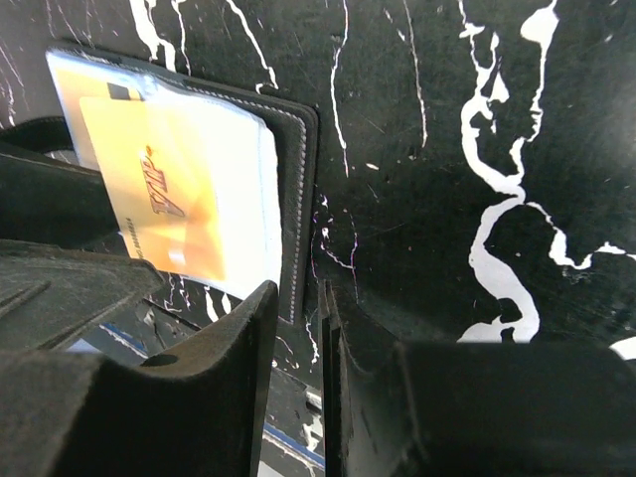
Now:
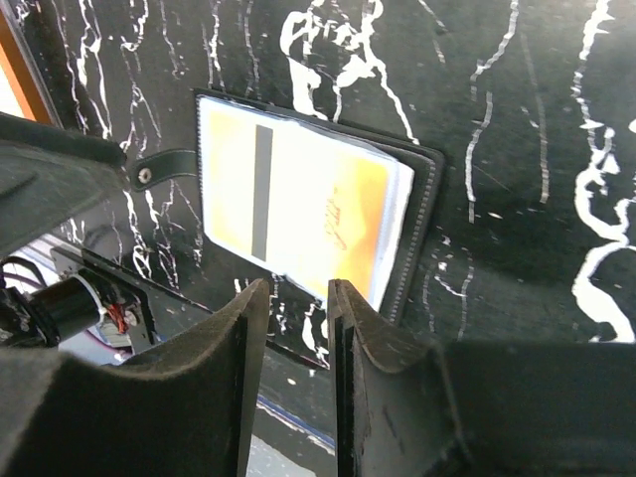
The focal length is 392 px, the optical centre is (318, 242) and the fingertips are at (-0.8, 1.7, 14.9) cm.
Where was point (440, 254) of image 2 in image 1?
[321, 218]
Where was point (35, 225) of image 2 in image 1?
out of view
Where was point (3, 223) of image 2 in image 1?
out of view
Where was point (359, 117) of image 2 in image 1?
[206, 44]
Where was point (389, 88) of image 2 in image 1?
[231, 1]
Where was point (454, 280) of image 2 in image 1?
[340, 250]
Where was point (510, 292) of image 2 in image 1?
[400, 263]
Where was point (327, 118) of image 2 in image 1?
[175, 52]
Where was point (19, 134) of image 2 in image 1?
out of view
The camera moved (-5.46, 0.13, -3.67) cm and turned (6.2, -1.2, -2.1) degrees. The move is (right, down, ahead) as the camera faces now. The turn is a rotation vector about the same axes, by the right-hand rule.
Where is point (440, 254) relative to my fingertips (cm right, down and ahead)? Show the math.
Same point in image 1: (321, 218)
Lens distortion: small
Corrected for the turn = (321, 218) rotated by (-6.2, 1.2, 2.1) degrees = (329, 261)
Shift in x = 329 - 440 = -111 px
Pixels from centre = 329 - 318 = 11 px
Depth = (focal length × move right - pixels from centre × move ahead) / shift = (392 × (-5.46) - 11 × (-3.67)) / (-111) = (-2140.32 - (-40.37)) / (-111) = -2099.95 / (-111) = 18.9 cm
Right of the camera = (x - centre x) × depth / focal length = (440 - 318) × 18.9 / 392 = 5.9 cm
Down from the camera = (y - centre y) × depth / focal length = (254 - 242) × 18.9 / 392 = 0.6 cm
Offset = (right, down, depth) - fingertips = (5.9, 0.6, 18.9) - (-0.8, 1.7, 14.9) = (6.7, -1.1, 4.0) cm
Is that point where the fingertips would close? no
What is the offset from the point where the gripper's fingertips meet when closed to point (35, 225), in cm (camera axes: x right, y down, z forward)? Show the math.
Same point in image 1: out of view, so can't triangulate
Depth ≈ 17.5 cm
Right of the camera ≈ -12.8 cm
Down from the camera ≈ -0.8 cm
Offset = (right, down, depth) - fingertips = (-12.8, -0.8, 17.5) - (-0.8, 1.7, 14.9) = (-12.0, -2.5, 2.6) cm
Is that point where the fingertips would close? no
